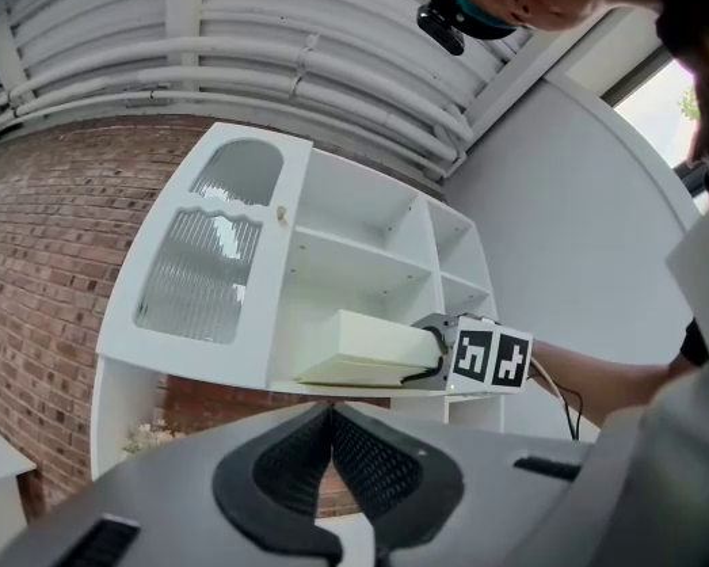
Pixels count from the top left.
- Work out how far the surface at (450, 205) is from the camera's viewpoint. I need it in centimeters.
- 146 centimeters
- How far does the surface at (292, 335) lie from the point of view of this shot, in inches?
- 22 inches
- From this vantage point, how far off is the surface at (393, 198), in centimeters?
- 73 centimeters
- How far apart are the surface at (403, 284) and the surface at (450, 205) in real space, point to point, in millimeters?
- 1166 millimeters
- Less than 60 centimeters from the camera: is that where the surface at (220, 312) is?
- Yes
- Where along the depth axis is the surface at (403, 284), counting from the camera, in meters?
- 0.64 meters
